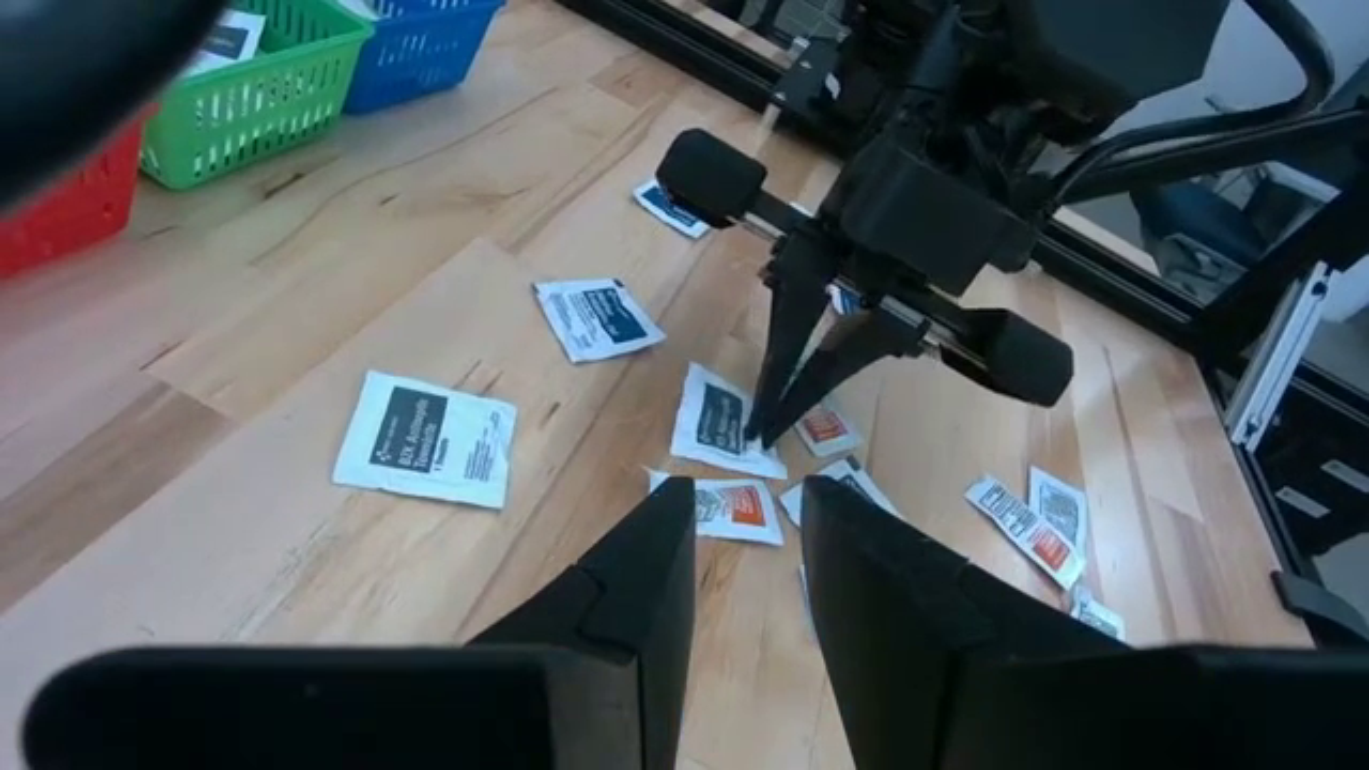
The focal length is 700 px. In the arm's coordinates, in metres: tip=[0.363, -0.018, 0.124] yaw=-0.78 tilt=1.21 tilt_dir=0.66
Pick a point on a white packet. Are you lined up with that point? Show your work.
White packet: pixel (431, 435)
Where the gripper would land if lowered straight down: below the image
Gap right in the image ≈ -0.068 m
Gap up in the image ≈ 0.110 m
Image right, in the arm's axes = (cos(yaw), sin(yaw)) = (cos(-0.78), sin(-0.78)) = (0.711, -0.703)
Image up, in the arm's axes = (-sin(yaw), cos(yaw)) = (0.703, 0.711)
Move = gap right * image right + gap up * image up = -0.068 * (0.711, -0.703) + 0.110 * (0.703, 0.711) = (0.029, 0.126) m
New position = tip + move = (0.363, -0.018) + (0.029, 0.126) = (0.392, 0.108) m
Distance to move = sqrt(0.029^2 + 0.126^2) = 0.129 m
Lined up (within 0.02 m)? 0.129 >= 0.02, so no
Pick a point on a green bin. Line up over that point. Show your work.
Green bin: pixel (253, 108)
Where the gripper would land if lowered straight down: below the image
Gap right in the image ≈ -0.175 m
Gap up in the image ≈ 0.219 m
Image right, in the arm's axes = (cos(yaw), sin(yaw)) = (cos(-0.78), sin(-0.78)) = (0.711, -0.703)
Image up, in the arm's axes = (-sin(yaw), cos(yaw)) = (0.703, 0.711)
Move = gap right * image right + gap up * image up = -0.175 * (0.711, -0.703) + 0.219 * (0.703, 0.711) = (0.030, 0.279) m
New position = tip + move = (0.363, -0.018) + (0.030, 0.279) = (0.393, 0.261) m
Distance to move = sqrt(0.030^2 + 0.279^2) = 0.281 m
Lined up before moving (within 0.02 m)? 0.281 >= 0.02, so no
